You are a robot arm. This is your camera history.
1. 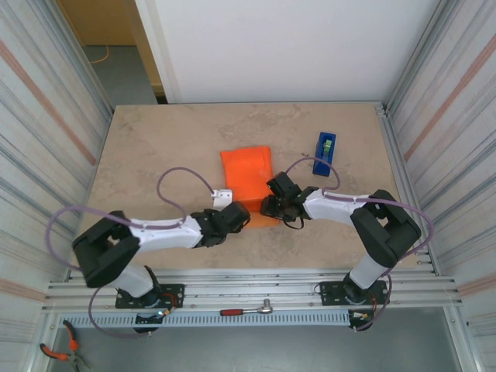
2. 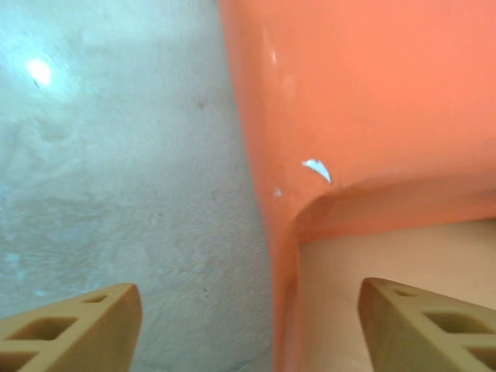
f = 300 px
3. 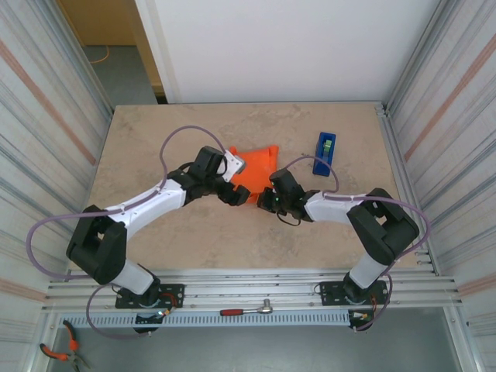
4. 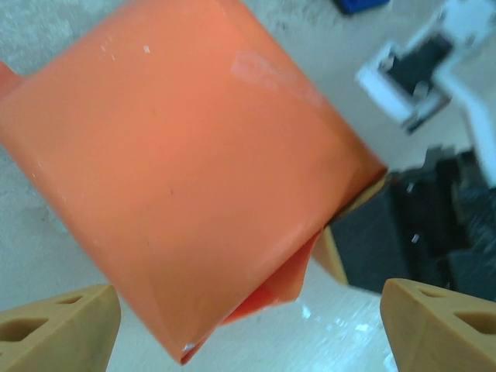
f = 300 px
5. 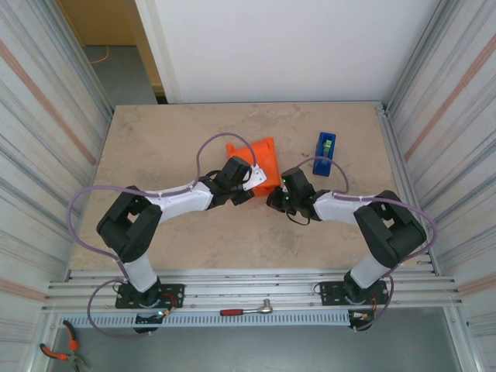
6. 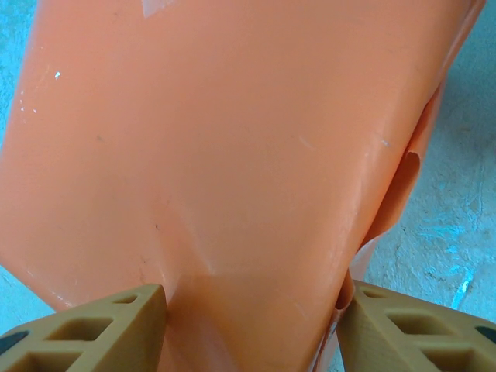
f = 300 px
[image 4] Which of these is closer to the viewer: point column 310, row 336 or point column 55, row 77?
point column 55, row 77
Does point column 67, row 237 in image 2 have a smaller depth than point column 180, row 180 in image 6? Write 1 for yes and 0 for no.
0
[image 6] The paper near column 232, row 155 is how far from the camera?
87 mm
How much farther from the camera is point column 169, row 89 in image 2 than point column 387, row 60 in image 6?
79 mm
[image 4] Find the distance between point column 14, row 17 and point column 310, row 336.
333 mm
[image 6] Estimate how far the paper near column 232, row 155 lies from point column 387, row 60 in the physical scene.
47 mm
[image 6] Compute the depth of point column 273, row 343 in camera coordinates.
75 mm
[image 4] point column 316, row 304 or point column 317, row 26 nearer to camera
point column 316, row 304
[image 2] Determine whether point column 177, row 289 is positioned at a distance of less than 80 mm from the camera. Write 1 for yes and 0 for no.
0
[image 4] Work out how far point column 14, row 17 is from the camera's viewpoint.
238 mm
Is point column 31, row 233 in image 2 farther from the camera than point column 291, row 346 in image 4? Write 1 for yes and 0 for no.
0
